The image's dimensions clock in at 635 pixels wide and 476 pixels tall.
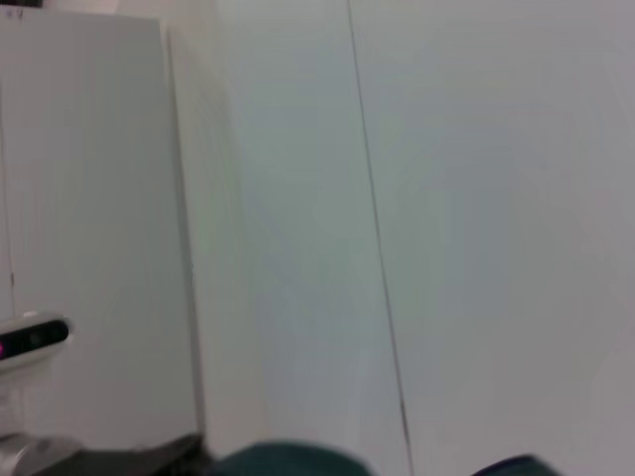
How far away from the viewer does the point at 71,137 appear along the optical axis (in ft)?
4.479

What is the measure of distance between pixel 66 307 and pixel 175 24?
2.228ft

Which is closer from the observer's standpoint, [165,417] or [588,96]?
[588,96]

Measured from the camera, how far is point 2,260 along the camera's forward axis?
1.288 m

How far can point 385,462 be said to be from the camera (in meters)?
0.715

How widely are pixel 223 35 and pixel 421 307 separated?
26.24 inches

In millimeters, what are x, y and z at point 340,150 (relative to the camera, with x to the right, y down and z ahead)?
(21, -114, 755)

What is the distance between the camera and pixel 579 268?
0.472 m

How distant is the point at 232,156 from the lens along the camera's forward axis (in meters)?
1.115

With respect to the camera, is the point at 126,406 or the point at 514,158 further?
the point at 126,406

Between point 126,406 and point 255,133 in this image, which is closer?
point 255,133

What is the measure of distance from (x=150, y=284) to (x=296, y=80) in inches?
28.97

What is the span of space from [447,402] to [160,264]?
0.949 m

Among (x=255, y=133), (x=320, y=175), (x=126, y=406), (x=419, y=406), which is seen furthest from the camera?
(x=126, y=406)

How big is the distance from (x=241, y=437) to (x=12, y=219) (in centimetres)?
68.0

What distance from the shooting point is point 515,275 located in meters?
0.526

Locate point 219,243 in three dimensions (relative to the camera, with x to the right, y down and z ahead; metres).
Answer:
(-0.211, 0.005, 1.212)

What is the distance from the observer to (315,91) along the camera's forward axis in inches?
31.52

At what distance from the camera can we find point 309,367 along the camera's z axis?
0.876m

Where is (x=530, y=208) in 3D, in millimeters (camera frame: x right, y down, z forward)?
(173, -27, 507)

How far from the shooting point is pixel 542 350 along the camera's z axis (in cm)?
50.7

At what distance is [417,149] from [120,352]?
3.214 feet

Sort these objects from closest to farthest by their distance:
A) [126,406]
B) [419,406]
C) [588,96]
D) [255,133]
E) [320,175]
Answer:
1. [588,96]
2. [419,406]
3. [320,175]
4. [255,133]
5. [126,406]
